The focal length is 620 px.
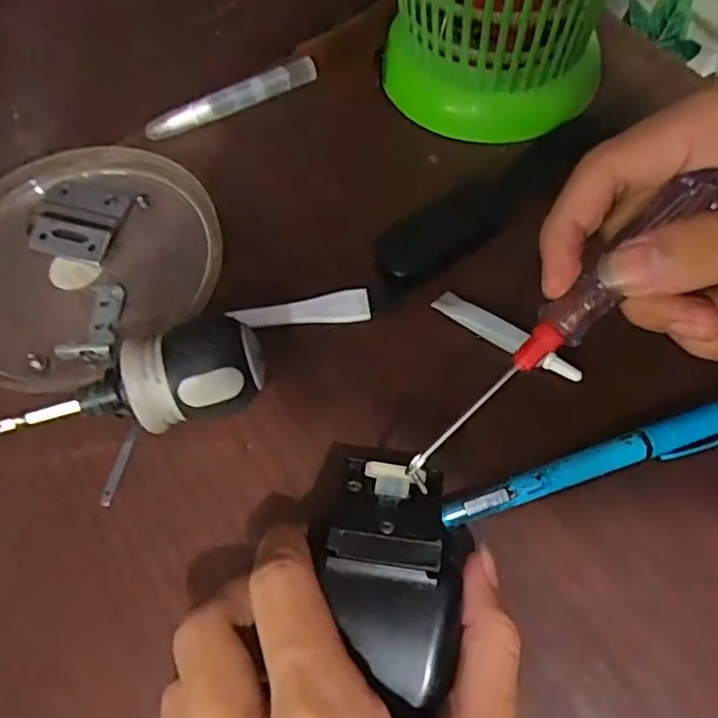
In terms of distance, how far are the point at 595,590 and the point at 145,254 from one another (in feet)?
0.793

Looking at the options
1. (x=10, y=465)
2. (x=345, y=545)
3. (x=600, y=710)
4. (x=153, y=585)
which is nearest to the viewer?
(x=345, y=545)

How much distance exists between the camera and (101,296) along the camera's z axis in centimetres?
28.5

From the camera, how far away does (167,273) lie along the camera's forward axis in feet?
0.952

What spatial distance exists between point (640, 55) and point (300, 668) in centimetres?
35.6

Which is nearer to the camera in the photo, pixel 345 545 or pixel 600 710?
pixel 345 545

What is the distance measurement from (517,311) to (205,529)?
156 millimetres

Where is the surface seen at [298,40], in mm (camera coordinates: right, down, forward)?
(-33, -175, 341)

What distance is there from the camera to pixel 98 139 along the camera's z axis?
0.318m

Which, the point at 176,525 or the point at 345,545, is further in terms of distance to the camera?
the point at 176,525

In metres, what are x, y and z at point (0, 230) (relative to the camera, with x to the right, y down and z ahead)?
(-0.176, -0.063, 0.304)

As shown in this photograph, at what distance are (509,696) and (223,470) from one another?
132 mm

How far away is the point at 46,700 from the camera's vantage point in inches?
8.35

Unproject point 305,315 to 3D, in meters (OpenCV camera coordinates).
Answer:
(-0.024, -0.019, 0.277)

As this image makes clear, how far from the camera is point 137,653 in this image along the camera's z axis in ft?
0.712

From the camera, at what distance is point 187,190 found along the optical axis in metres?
0.310

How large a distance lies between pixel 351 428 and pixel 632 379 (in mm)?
116

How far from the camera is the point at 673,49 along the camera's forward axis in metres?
0.341

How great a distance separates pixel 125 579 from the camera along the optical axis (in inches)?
9.05

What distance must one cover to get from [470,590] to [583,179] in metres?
0.133

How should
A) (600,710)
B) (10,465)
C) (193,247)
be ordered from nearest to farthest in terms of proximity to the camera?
(600,710), (10,465), (193,247)

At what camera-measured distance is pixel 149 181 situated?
12.34 inches
